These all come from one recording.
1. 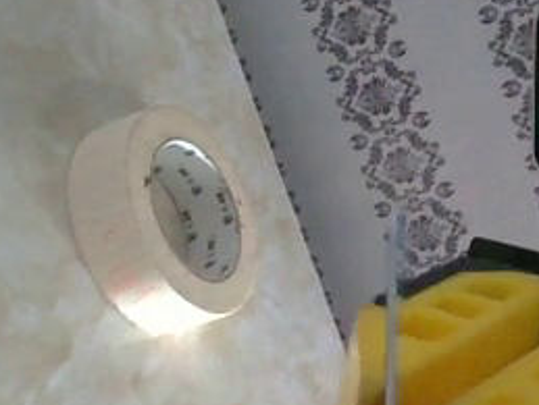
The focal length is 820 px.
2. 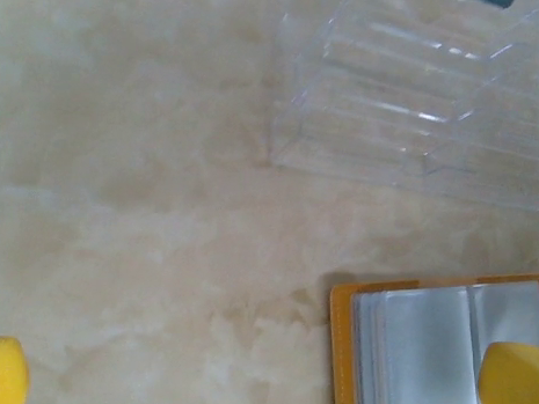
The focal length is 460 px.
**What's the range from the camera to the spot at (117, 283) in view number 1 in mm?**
Approx. 410 mm

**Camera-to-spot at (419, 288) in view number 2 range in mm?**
Approx. 258 mm

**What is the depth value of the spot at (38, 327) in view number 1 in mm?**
Approx. 370 mm

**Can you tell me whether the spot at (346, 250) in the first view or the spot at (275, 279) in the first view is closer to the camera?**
The spot at (275, 279) in the first view

